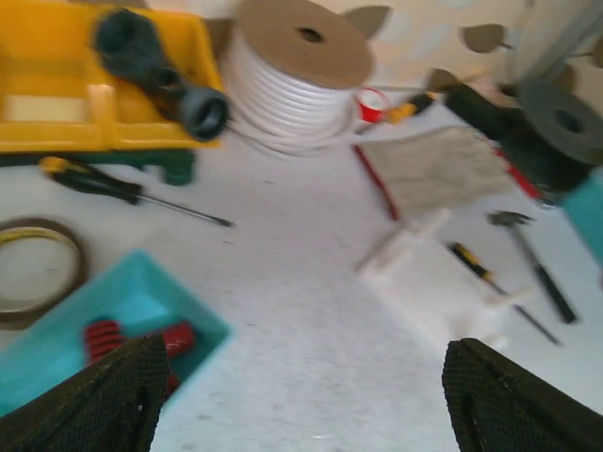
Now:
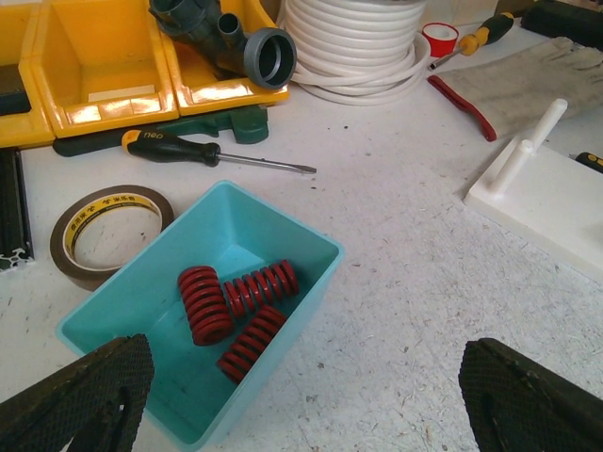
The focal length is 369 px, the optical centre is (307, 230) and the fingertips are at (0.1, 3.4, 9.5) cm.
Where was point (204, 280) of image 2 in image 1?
[108, 335]
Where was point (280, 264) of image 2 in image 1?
[181, 324]
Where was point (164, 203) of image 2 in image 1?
[78, 244]
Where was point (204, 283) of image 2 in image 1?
[108, 339]
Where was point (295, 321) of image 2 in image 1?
[188, 383]
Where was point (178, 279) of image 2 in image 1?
[83, 330]
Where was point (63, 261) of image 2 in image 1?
out of view
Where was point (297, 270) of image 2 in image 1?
[195, 331]
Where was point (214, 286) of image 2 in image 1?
[116, 342]
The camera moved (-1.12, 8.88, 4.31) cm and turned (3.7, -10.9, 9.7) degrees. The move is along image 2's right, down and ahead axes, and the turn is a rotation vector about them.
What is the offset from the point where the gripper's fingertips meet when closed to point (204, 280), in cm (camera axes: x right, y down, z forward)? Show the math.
In image 1: (108, 335)
Lens distortion: small
Without the rotation = (108, 335) rotated by (-3.7, 10.9, -9.7) degrees = (208, 377)
Parallax in y = 377 - 280 = 97 px
Pixels from centre = 377 - 230 = 147 px
Depth = (focal length · move down - pixels from centre · move ahead) / parallax = (369 · 8.88 - 147 · 4.31) / 97 = (3276.72 - 633.57) / 97 = 2643.15 / 97 = 27.2 cm
Right of the camera = (x - centre x) · depth / focal length = (204 - 307) · 27.2 / 369 = -7.6 cm
Down from the camera = (y - centre y) · depth / focal length = (280 - 230) · 27.2 / 369 = 3.7 cm
From the fingertips = (right, down, depth) - fingertips = (-7.6, 3.7, 27.2) - (0.1, 3.4, 9.5) = (-7.7, 0.3, 17.7) cm
If I closed now, would that point be between the fingertips? no
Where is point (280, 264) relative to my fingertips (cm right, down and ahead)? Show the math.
In image 1: (181, 324)
Lens distortion: small
Without the rotation = (181, 324) rotated by (-3.7, 10.9, -9.7) degrees = (272, 359)
Parallax in y = 359 - 264 = 95 px
Pixels from centre = 359 - 230 = 129 px
Depth = (focal length · move down - pixels from centre · move ahead) / parallax = (369 · 8.88 - 129 · 4.31) / 95 = (3276.72 - 555.99) / 95 = 2720.73 / 95 = 28.6 cm
Right of the camera = (x - centre x) · depth / focal length = (280 - 307) · 28.6 / 369 = -2.1 cm
Down from the camera = (y - centre y) · depth / focal length = (264 - 230) · 28.6 / 369 = 2.6 cm
From the fingertips = (right, down, depth) - fingertips = (-2.1, 2.6, 28.6) - (0.1, 3.4, 9.5) = (-2.2, -0.8, 19.1) cm
If I closed now, would that point be between the fingertips? no
